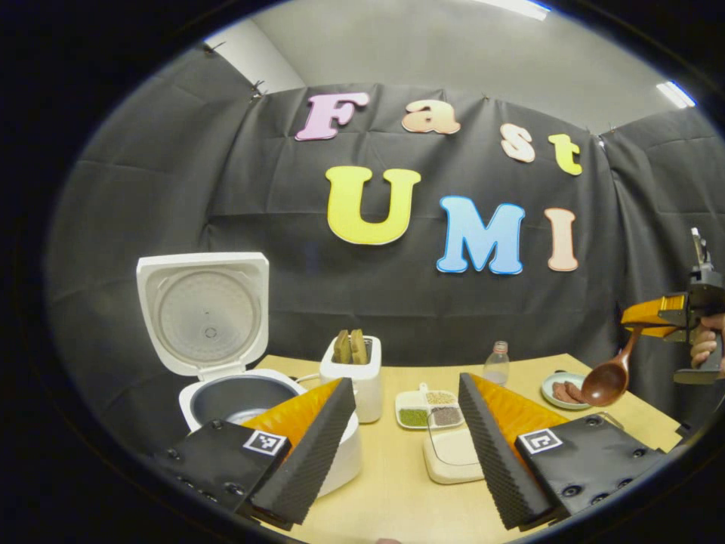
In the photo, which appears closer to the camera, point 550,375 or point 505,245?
point 550,375

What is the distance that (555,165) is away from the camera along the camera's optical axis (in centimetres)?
74.6

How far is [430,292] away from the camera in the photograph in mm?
863

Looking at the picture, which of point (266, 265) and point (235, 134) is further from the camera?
point (235, 134)

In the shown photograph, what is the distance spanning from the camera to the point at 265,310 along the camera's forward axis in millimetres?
471

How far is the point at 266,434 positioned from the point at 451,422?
0.556 meters

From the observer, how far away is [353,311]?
0.884m

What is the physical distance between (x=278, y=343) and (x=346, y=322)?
1.005 ft

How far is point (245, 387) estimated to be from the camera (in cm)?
40.4

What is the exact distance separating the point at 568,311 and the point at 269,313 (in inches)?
50.37

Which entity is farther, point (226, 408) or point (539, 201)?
point (539, 201)

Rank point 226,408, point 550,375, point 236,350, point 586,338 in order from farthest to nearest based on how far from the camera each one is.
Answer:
1. point 586,338
2. point 550,375
3. point 236,350
4. point 226,408

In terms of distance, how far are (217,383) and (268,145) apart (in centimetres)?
99.9

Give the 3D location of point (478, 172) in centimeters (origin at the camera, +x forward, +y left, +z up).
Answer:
(81.2, -44.8, 46.4)

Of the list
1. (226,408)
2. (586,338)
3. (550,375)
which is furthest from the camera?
(586,338)

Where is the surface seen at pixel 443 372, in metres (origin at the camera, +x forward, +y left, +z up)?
(0.724, -0.266, -0.396)

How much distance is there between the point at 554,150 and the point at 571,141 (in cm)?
20.0

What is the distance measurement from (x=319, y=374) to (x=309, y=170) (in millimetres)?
806

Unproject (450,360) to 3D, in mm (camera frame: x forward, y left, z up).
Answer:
(867, -345, -412)

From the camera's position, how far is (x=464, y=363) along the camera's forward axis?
862 millimetres

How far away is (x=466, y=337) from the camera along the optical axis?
0.857m

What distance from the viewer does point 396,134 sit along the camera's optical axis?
2.741 feet

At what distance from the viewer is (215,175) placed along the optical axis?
0.837 m
